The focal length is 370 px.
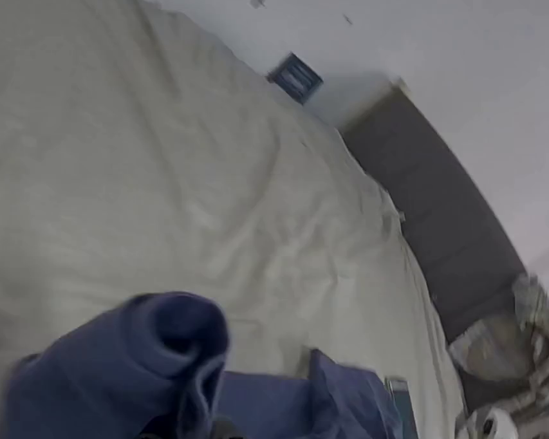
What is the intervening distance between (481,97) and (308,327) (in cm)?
162.1

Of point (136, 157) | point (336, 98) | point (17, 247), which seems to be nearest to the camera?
point (17, 247)

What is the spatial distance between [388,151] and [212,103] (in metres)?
0.77

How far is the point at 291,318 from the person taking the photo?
0.45 m

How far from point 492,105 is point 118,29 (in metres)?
1.74

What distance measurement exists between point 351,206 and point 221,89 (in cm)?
40.7

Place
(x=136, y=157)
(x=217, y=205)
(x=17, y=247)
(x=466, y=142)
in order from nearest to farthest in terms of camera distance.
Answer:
(x=17, y=247) < (x=136, y=157) < (x=217, y=205) < (x=466, y=142)

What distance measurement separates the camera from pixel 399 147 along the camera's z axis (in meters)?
1.20

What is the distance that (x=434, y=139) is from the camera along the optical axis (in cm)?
113.1

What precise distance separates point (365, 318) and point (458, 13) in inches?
48.66

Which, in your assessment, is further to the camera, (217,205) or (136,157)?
(217,205)

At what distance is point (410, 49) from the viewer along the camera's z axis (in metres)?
1.27

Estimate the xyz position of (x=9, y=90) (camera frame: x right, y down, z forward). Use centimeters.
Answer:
(-25.7, -14.1, 29.0)

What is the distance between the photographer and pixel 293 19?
1.07 meters

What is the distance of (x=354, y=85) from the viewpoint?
52.94 inches

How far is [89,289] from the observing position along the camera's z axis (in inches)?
9.87

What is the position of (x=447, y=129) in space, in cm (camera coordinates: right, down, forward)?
(85.4, -44.2, 166.7)

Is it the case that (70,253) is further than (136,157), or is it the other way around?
(136,157)

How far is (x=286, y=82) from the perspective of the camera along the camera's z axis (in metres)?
1.25

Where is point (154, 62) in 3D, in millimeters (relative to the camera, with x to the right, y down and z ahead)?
(-191, -273, 567)

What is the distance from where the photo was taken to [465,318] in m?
0.87

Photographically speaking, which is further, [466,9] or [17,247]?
[466,9]

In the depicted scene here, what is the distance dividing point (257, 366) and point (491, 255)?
802 millimetres
